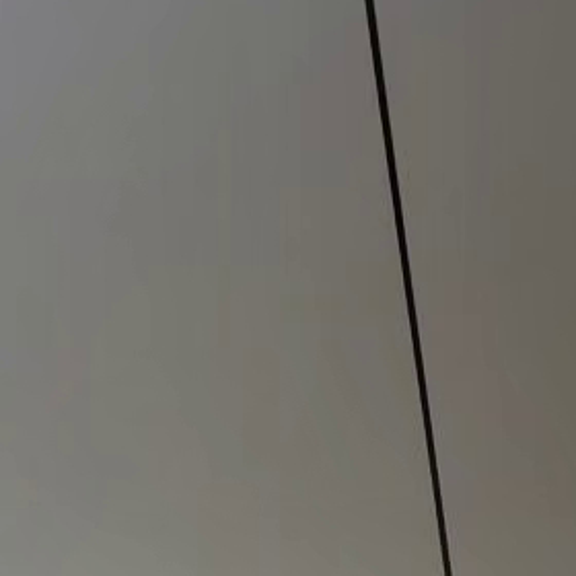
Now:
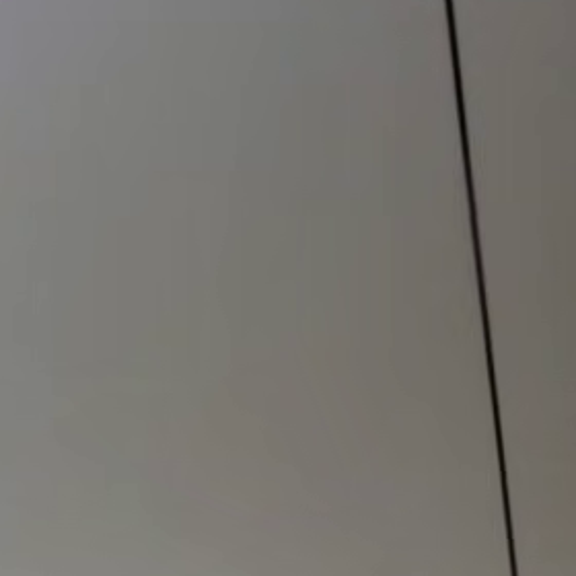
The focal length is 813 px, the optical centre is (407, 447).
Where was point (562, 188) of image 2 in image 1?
[487, 165]
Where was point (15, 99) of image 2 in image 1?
out of view
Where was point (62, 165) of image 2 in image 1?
out of view
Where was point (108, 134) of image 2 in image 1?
[10, 105]
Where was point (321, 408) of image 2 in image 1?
[246, 393]
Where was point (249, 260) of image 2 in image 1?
[167, 239]
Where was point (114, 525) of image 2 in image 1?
[29, 520]
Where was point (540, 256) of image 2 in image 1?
[466, 235]
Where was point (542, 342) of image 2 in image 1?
[469, 323]
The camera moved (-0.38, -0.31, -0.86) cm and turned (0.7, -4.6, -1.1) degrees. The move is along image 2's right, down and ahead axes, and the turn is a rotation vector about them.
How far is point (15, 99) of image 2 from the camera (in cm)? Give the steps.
Same point in image 1: out of view, so can't triangulate
Depth by eye ≈ 42.9 cm
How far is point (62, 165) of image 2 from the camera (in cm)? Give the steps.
Same point in image 1: out of view, so can't triangulate
Depth by eye ≈ 44.2 cm
